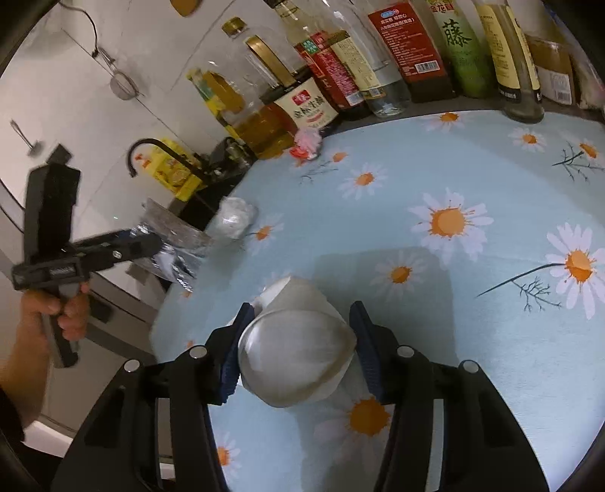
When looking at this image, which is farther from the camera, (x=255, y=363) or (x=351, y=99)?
(x=351, y=99)

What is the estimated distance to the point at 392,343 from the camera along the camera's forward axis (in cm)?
8.0

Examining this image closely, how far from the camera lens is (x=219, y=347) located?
0.08 m

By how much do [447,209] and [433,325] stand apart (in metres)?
0.09

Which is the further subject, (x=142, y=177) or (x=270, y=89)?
(x=142, y=177)

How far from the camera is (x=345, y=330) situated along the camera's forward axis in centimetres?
8.9

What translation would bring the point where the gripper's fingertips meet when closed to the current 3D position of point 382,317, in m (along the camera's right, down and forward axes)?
(0.050, 0.005, 0.005)

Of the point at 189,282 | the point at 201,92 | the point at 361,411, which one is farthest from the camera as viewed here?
the point at 201,92

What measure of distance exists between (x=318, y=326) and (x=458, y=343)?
0.08 m

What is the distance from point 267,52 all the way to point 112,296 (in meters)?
0.90

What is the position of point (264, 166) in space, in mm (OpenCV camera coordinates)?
(-67, -163, 422)

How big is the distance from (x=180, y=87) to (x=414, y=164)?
66.4cm

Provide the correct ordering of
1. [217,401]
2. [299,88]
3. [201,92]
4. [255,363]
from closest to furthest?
[217,401] → [255,363] → [299,88] → [201,92]

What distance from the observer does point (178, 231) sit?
0.604ft

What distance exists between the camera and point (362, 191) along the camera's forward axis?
21.3 centimetres

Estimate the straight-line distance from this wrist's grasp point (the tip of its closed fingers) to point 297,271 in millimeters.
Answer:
78

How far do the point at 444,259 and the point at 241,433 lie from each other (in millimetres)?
194

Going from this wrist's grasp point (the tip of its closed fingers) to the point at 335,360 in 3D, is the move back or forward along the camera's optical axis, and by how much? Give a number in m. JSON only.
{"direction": "back", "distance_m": 0.043}

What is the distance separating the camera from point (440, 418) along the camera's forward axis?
79 millimetres

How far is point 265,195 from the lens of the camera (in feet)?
1.12

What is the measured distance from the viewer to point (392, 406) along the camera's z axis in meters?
0.10

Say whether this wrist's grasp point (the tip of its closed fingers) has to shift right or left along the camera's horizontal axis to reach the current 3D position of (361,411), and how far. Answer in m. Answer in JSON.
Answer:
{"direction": "right", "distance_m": 0.034}

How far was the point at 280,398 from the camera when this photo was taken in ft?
0.27

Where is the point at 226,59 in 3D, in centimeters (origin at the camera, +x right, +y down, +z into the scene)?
(-12.7, -33.0, 28.4)

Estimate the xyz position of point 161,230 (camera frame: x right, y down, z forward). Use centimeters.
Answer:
(-11.9, -1.8, 17.4)

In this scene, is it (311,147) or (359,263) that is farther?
(311,147)

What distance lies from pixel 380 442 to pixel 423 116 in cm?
31.6
